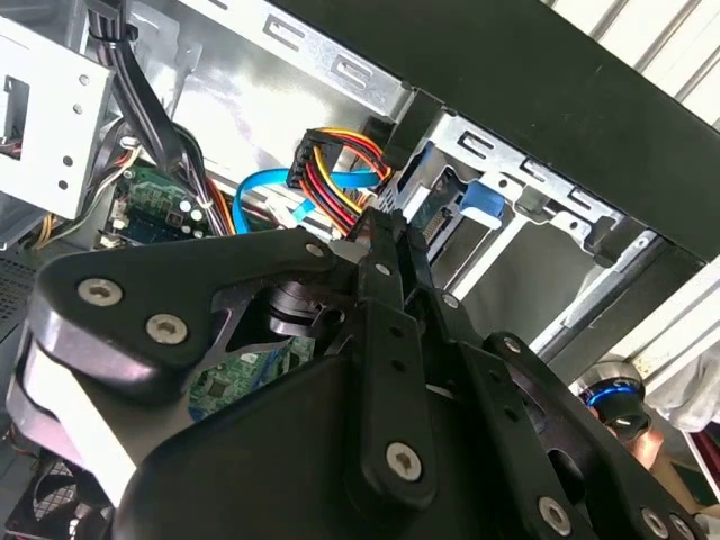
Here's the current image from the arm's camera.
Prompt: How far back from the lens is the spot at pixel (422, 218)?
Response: Depth: 187mm.

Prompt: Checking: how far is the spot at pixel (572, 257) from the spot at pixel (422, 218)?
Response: Just about 84mm.

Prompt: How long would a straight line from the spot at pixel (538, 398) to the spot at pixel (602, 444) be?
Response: They're about 17mm apart.

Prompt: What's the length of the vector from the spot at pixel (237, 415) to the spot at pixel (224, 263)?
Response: approx 35mm

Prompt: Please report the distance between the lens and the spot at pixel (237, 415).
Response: Depth: 66mm.

